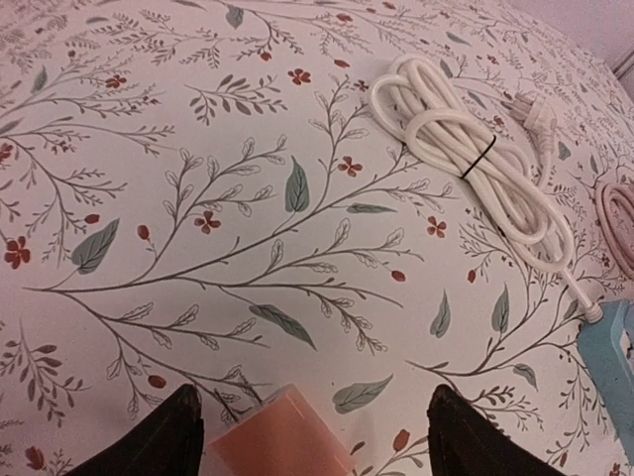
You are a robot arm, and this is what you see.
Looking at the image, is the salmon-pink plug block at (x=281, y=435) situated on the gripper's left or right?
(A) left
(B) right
A
